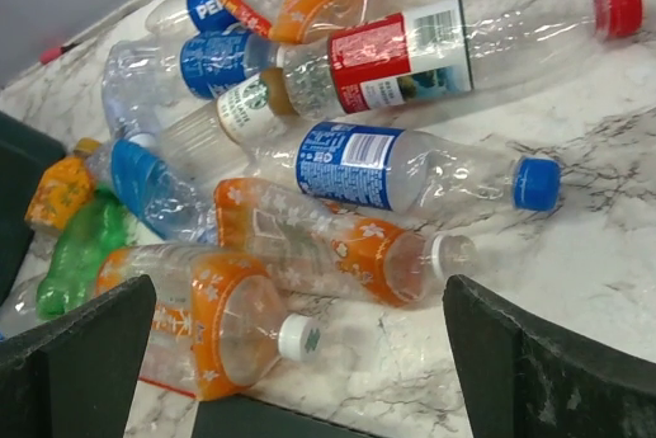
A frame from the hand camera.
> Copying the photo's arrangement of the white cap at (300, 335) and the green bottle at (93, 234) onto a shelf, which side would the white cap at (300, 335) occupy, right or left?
Right
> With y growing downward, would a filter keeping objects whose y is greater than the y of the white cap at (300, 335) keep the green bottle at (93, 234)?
No
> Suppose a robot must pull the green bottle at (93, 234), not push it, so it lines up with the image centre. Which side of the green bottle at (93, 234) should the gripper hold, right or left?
Right
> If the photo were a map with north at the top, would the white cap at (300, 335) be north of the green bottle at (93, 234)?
No
